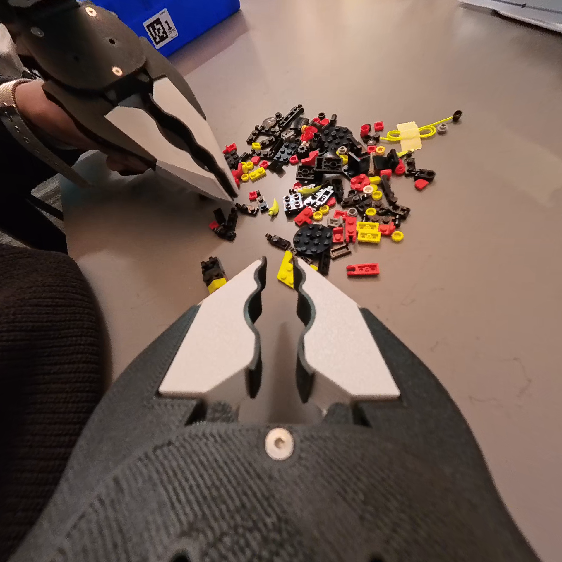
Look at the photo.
<question>Depth to the point at (273, 280), please. In meters, please. Number only.</question>
<answer>0.191</answer>
<question>Depth comparison between the point at (134, 402) and the point at (254, 219): which is farther?</question>
<answer>point at (254, 219)</answer>
<question>Calculate the distance from the point at (135, 301) to the point at (51, 67). In meters, please. Number only.</question>
<answer>0.168</answer>
<question>Report the depth value at the point at (106, 286). In meters, please. Number only.</question>
<answer>0.229</answer>
<question>Depth reading at the point at (51, 67) (meters)? Number only.</question>
<answer>0.150</answer>
<question>How long would a straight line from the point at (134, 402) to the point at (254, 219) be (meters)? Number only.</question>
<answer>0.181</answer>
